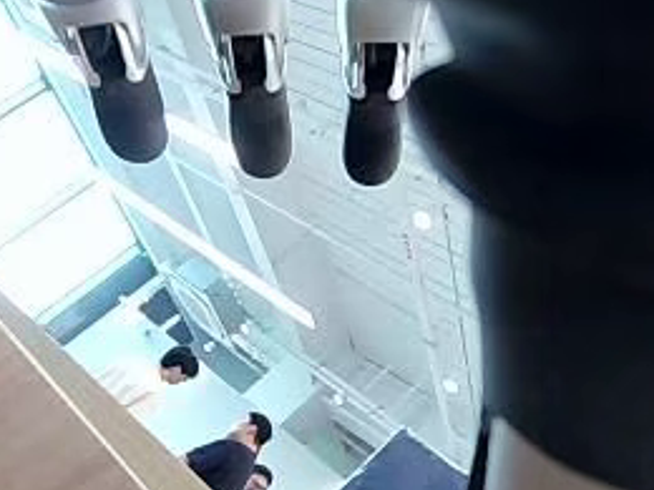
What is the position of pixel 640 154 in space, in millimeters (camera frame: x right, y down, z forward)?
(20, -6, 48)

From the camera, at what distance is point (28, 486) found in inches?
7.62

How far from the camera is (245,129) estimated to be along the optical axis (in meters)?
0.173

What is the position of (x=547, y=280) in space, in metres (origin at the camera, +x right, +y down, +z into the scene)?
(0.015, 0.002, 0.051)

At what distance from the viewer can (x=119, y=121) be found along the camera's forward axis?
0.159 metres

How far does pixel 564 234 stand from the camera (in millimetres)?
49

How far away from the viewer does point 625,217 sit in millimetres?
47

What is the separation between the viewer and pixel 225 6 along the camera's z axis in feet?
0.472

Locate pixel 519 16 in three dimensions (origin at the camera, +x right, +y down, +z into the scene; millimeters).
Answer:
(13, -15, 51)

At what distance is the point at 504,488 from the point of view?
0.208 feet

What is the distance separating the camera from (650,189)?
47 mm

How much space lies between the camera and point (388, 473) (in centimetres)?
18.6
